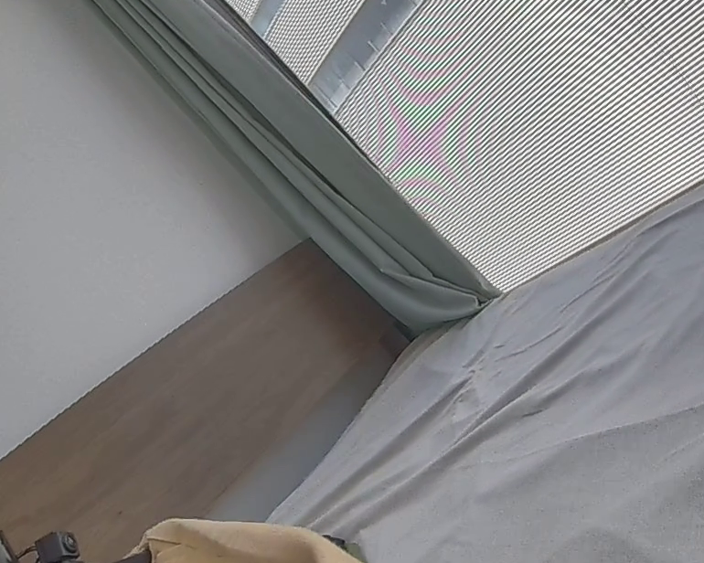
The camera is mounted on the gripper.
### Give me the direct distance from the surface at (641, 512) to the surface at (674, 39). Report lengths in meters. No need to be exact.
0.99m

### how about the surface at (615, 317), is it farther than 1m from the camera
No

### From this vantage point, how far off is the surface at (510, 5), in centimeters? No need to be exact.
101cm

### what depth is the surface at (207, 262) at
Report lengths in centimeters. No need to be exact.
136cm

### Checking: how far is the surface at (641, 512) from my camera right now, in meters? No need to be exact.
0.33m

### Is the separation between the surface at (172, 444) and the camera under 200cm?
Yes

